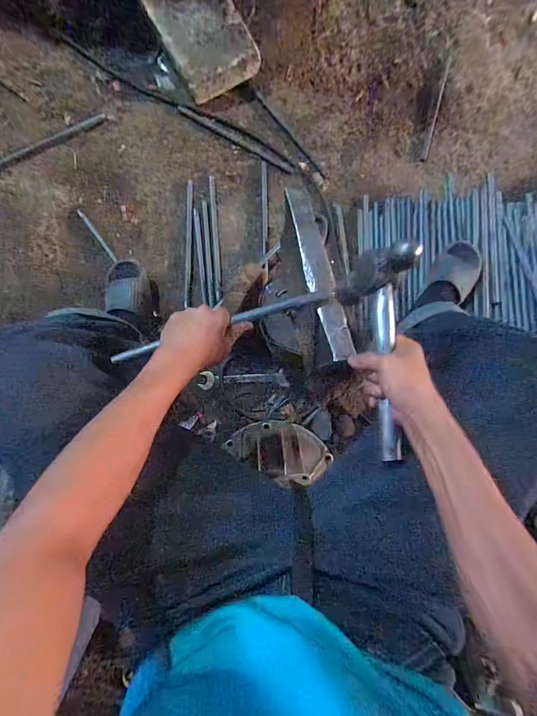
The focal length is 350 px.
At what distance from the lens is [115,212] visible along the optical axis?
0.904 m

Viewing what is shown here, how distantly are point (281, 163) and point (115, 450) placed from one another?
2.913 ft

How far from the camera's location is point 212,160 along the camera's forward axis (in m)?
0.933

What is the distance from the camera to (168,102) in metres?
0.929

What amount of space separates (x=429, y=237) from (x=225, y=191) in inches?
21.67

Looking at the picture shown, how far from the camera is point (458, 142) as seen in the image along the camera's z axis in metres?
1.003

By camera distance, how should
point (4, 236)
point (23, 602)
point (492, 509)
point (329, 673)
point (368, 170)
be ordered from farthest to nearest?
point (368, 170)
point (4, 236)
point (492, 509)
point (329, 673)
point (23, 602)

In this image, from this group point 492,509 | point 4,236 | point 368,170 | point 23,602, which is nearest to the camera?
point 23,602

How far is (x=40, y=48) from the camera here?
915 millimetres

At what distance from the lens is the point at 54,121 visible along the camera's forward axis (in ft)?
2.972

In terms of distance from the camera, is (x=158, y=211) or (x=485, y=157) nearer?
(x=158, y=211)

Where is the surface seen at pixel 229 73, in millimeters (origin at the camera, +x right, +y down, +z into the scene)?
(-100, -724, 898)

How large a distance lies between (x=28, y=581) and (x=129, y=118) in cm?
106.3

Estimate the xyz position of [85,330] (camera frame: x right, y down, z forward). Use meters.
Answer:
(-0.330, -0.050, 0.635)

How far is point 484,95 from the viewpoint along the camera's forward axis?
1029 millimetres

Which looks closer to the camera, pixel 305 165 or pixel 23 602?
pixel 23 602

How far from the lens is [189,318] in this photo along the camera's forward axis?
46.6 centimetres

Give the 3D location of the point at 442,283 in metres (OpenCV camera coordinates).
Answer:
(0.412, -0.176, 0.833)

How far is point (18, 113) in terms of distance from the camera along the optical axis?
2.937 ft

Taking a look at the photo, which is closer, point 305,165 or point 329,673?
point 329,673

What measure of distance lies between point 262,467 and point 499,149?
1.142m

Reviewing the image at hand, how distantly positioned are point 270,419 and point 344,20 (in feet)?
3.798

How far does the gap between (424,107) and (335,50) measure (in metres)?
0.303
